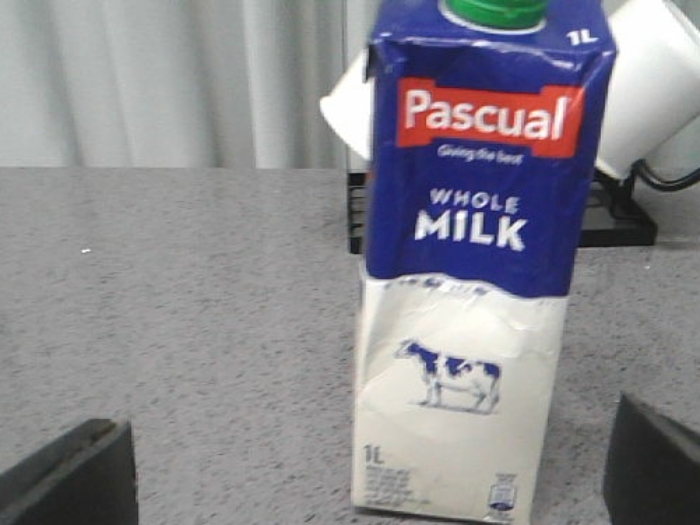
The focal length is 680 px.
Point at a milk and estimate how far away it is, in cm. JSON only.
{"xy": [486, 129], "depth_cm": 20.4}
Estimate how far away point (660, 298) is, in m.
0.440
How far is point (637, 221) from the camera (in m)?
0.519
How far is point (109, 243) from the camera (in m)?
0.517
